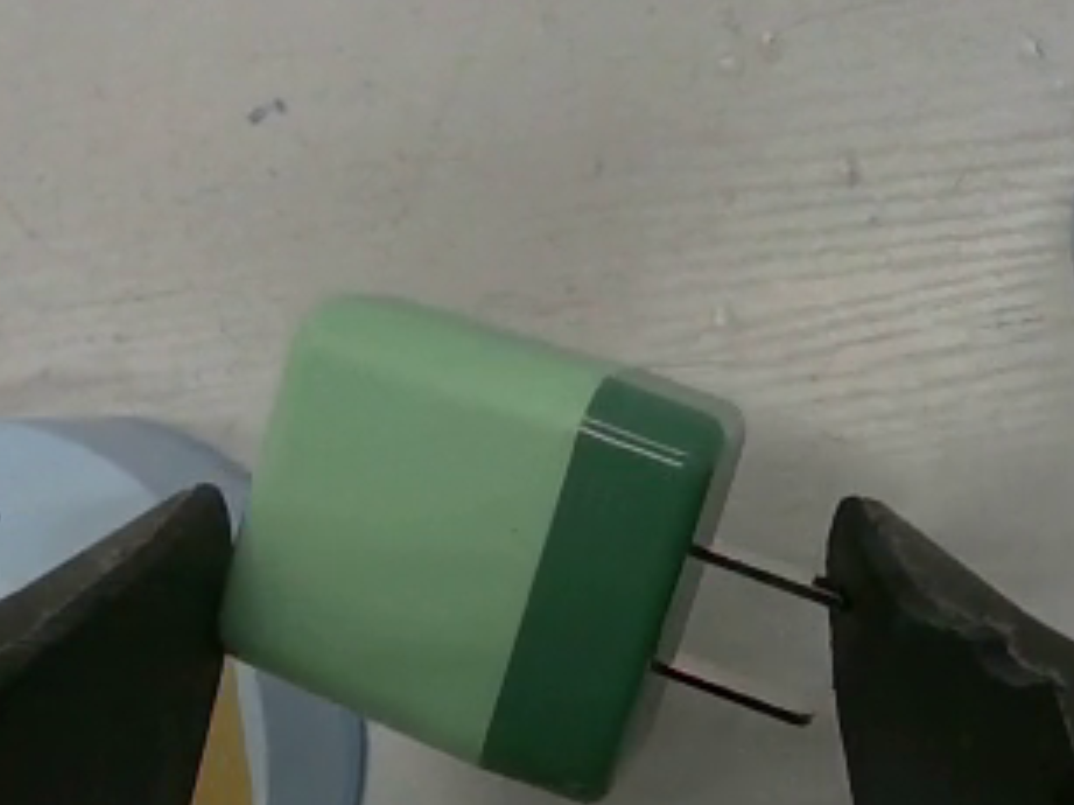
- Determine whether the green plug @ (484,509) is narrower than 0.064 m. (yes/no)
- Yes.
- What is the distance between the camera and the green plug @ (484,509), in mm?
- The depth is 129 mm.
